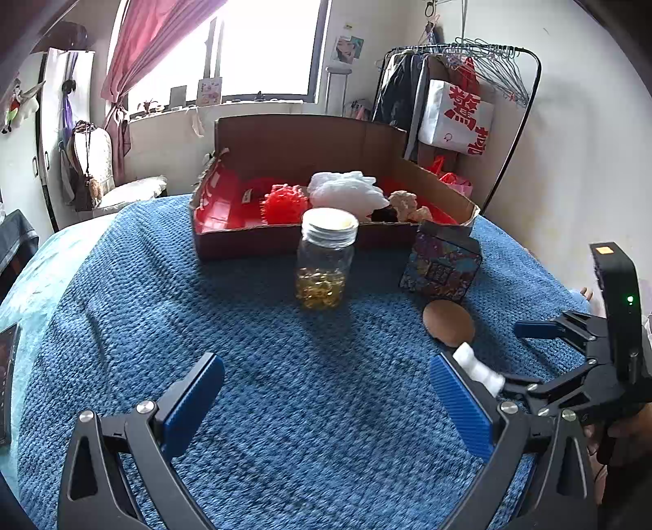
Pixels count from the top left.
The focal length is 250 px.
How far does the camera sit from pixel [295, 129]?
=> roughly 39.6cm
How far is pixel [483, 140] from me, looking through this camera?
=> roughly 87.4cm
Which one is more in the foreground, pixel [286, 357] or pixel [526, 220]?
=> pixel [286, 357]
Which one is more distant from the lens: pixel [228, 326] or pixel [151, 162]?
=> pixel [151, 162]
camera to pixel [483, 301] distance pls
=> roughly 25.0cm
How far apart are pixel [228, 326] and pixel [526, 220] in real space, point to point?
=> roughly 118.7cm
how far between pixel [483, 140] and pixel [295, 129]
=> roughly 102.0cm
